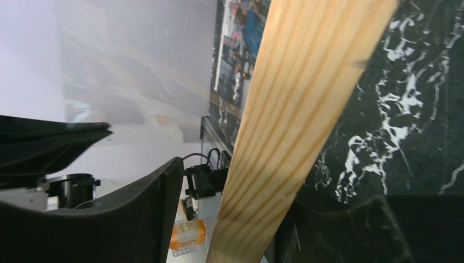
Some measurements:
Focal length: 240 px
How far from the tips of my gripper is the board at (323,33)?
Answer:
~4.2 in
